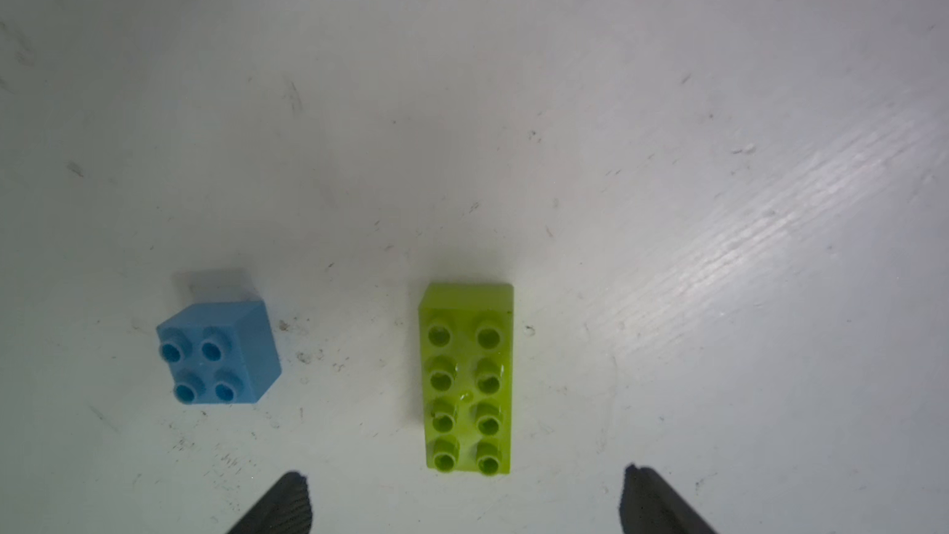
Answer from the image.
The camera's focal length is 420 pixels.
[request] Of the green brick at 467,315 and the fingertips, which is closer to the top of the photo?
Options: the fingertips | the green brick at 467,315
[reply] the green brick at 467,315
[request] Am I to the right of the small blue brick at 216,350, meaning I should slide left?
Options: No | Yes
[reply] Yes
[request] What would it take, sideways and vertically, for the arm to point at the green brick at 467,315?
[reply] 0.1 centimetres to the left, 1.2 centimetres up.
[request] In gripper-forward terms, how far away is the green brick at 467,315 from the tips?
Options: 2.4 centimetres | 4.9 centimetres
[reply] 4.9 centimetres
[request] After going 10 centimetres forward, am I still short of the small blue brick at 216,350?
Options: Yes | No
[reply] No
